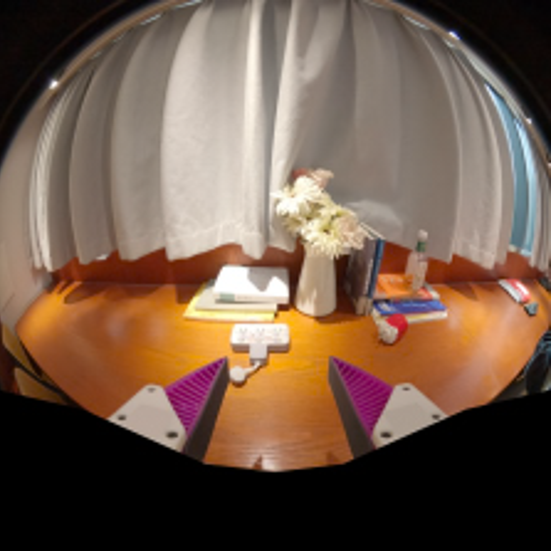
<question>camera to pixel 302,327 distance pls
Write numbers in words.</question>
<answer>Fifty-eight centimetres.</answer>
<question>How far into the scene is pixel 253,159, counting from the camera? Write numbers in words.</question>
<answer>Forty-five centimetres.</answer>
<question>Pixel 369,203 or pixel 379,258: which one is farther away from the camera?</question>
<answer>Pixel 369,203.</answer>
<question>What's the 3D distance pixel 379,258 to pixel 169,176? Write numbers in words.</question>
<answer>Fifty-nine centimetres.</answer>
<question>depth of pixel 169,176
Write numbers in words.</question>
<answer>Forty-seven centimetres.</answer>
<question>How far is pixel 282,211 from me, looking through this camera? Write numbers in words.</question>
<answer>Forty-seven centimetres.</answer>
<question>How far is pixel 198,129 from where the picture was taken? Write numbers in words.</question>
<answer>Forty-seven centimetres.</answer>
